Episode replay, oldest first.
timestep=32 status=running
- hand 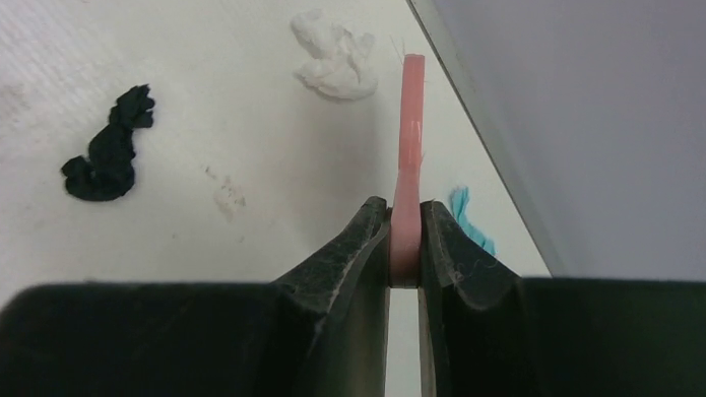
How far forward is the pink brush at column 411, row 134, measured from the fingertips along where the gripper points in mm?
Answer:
Estimated 44 mm.
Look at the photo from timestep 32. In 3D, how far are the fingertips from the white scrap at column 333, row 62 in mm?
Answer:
I estimate 202 mm.
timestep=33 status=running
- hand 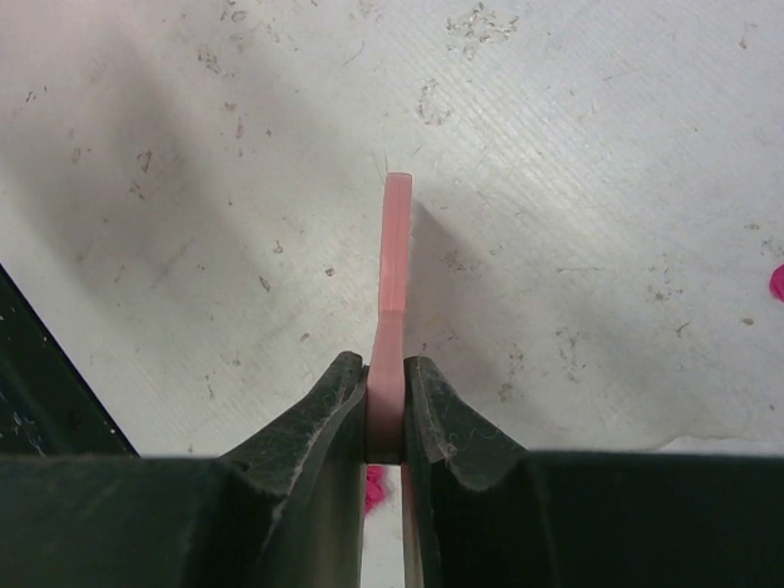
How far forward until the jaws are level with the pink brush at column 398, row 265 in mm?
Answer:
Roughly 48 mm ahead of the tips.
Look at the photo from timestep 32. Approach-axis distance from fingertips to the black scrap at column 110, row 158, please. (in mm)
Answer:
71 mm.
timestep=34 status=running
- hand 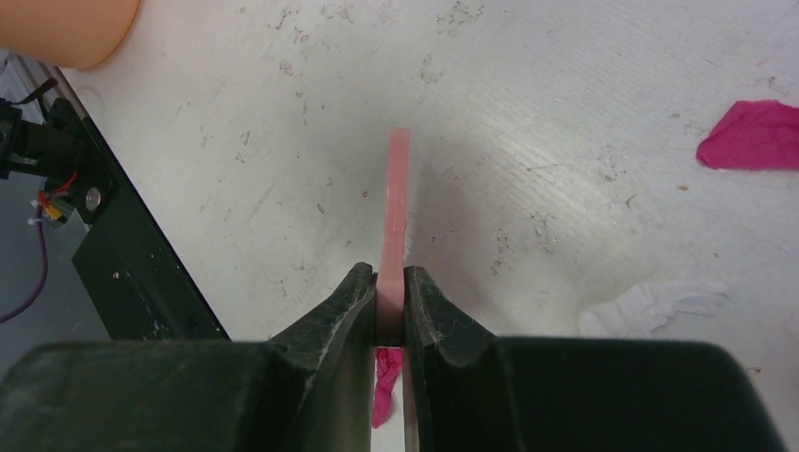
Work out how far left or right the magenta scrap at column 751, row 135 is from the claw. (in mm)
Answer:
Estimate: 205 mm right.
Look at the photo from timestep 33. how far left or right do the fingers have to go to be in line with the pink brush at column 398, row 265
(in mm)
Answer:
Approximately 5 mm right.
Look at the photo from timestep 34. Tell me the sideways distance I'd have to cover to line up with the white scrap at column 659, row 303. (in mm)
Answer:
Maybe 154 mm right.
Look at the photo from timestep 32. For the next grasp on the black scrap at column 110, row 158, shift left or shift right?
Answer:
Left for the black scrap at column 110, row 158.
